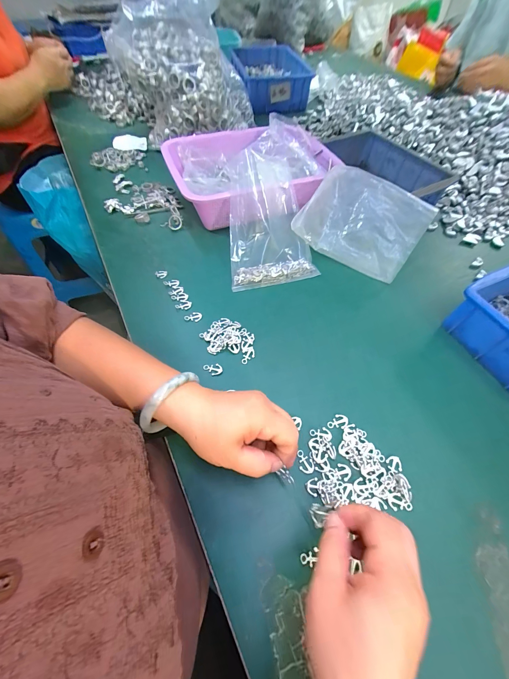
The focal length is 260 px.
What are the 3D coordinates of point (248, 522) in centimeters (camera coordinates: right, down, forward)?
(-0.6, 17.7, 25.4)

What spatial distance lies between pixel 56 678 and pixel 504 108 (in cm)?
98.0

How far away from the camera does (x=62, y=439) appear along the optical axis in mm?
159

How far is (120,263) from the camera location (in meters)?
0.450

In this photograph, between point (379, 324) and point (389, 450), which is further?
point (379, 324)

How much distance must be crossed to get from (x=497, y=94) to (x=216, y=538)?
0.975 m

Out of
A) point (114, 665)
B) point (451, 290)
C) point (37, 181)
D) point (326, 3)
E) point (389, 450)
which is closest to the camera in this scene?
point (114, 665)

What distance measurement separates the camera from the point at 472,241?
49.0cm

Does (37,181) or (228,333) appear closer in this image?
(228,333)

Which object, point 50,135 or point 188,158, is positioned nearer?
point 188,158

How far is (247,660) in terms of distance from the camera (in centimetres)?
20.5

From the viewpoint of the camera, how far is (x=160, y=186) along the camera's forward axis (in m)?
0.546

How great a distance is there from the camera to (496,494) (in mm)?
271

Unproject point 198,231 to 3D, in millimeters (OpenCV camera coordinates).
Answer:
(-104, -200, 486)

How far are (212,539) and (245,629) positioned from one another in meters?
0.067

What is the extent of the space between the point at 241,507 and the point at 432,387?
27.3 cm

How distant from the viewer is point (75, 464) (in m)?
0.156

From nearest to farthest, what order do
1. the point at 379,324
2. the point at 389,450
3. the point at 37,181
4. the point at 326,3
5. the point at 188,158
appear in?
the point at 389,450
the point at 379,324
the point at 188,158
the point at 37,181
the point at 326,3

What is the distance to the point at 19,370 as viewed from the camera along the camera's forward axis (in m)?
0.172

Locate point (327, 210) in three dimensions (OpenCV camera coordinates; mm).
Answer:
(121, -214, 436)

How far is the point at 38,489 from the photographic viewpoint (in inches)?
5.39

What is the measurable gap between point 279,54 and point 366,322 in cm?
104.4

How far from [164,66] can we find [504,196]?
2.416 ft
